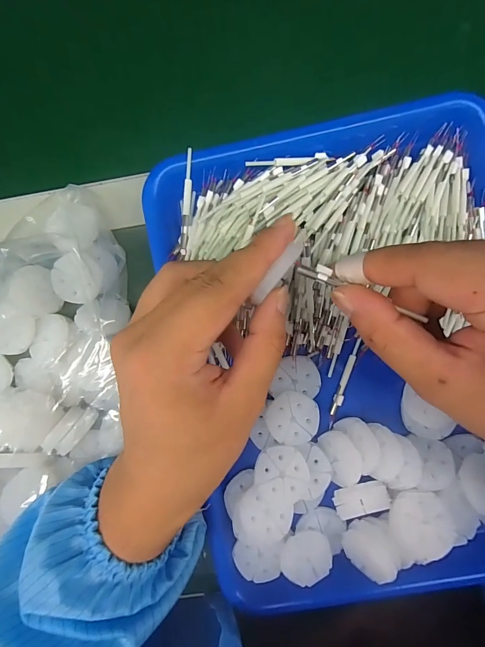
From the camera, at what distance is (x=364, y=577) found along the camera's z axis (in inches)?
9.68

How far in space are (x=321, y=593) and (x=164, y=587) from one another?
0.12 metres

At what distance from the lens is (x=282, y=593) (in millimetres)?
247

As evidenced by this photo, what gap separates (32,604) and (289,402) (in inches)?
7.07

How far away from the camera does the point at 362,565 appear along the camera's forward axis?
0.25 meters

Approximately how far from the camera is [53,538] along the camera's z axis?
19.0 centimetres

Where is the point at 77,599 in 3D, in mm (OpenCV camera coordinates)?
(-83, 139, 175)

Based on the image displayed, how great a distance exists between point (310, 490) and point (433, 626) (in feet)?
0.45

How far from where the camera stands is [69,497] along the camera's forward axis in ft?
0.69

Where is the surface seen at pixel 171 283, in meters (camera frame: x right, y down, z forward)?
(-0.038, -0.022, 0.186)

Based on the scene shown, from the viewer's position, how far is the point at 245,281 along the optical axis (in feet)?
0.49

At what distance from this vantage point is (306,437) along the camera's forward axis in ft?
0.83

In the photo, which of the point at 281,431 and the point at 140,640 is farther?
the point at 281,431

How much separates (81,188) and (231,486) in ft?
0.83

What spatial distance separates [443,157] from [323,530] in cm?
28.0

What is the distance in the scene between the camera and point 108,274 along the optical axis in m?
0.27

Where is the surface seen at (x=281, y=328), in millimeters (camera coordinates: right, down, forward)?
(19, 3, 173)

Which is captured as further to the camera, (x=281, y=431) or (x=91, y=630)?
(x=281, y=431)

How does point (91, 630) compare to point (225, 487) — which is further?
point (225, 487)

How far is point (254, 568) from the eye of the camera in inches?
9.94
